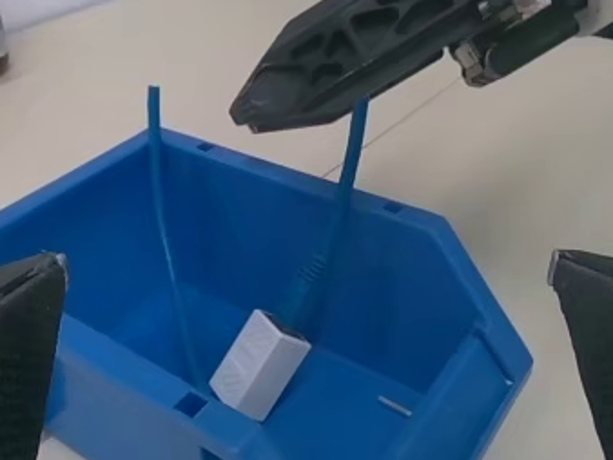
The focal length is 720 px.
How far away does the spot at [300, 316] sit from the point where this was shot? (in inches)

11.7 inches

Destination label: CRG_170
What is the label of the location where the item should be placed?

CRG_170

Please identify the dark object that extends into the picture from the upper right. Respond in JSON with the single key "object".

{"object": "robotic gripper"}

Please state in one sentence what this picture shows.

A blue plastic bin on a pale surface holds a small white block-shaped item attached to a blue cable, with a dark mechanical gripper positioned above it.

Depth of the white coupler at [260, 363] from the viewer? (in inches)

10.7 inches

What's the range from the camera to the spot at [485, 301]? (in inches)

9.6 inches

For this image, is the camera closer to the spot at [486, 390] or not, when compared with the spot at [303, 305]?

yes

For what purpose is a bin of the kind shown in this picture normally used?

Storing and organising small items

